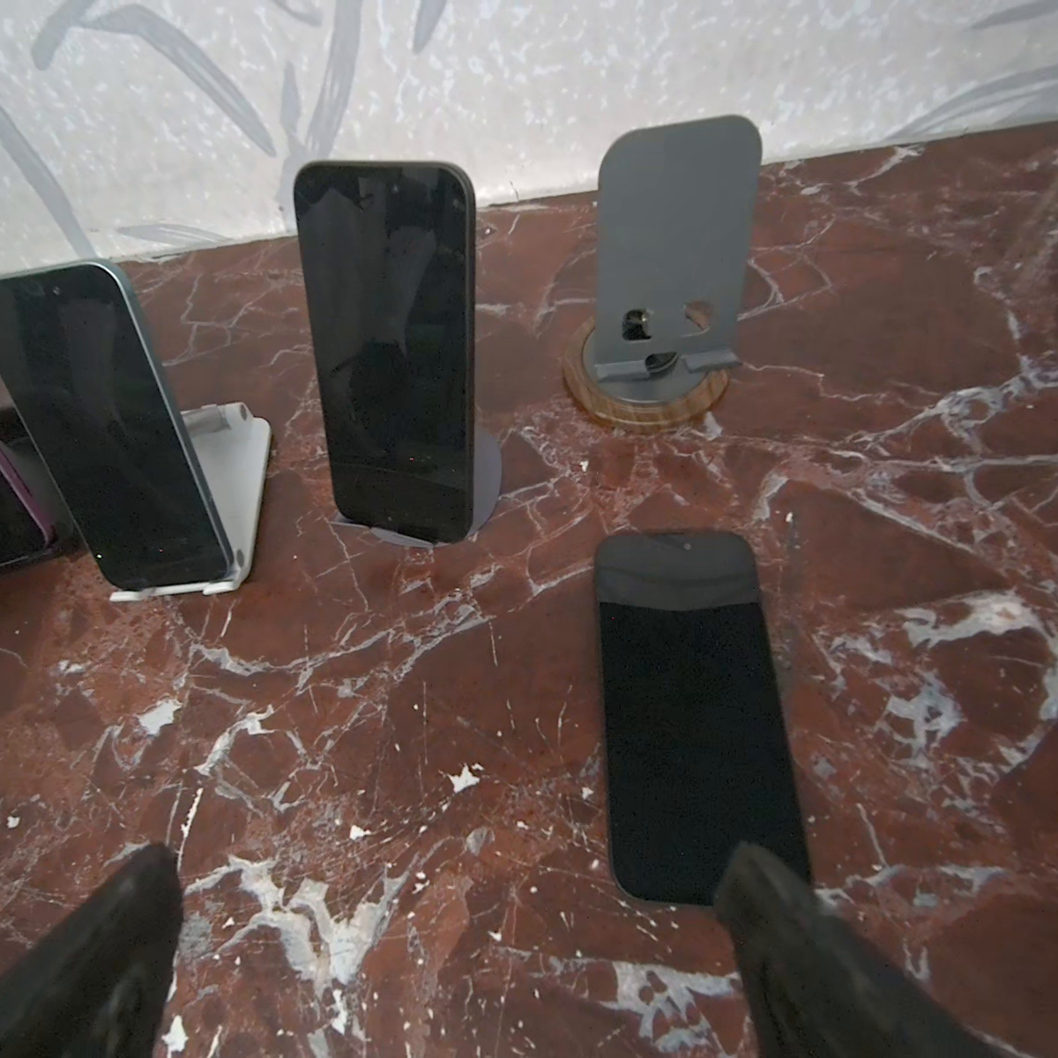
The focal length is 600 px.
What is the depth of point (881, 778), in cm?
23.2
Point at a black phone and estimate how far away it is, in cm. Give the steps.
Pixel: (387, 218)
Edge pixels: (384, 163), (384, 528)
Apparent span = 528 - 163 = 365 px
Physical span ≈ 14.4 cm
Depth = focal length * physical span / apparent span = 600 * 14.4 / 365 = 23.7 cm
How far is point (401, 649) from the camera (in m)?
0.294
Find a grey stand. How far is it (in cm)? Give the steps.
Pixel: (681, 174)
Edge pixels: (598, 251), (746, 265)
Apparent span = sqrt((746 - 598)^2 + (265 - 251)^2) = 149 px
Physical span ≈ 6.9 cm
Depth = focal length * physical span / apparent span = 600 * 6.9 / 149 = 27.8 cm
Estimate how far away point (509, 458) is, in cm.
34.0
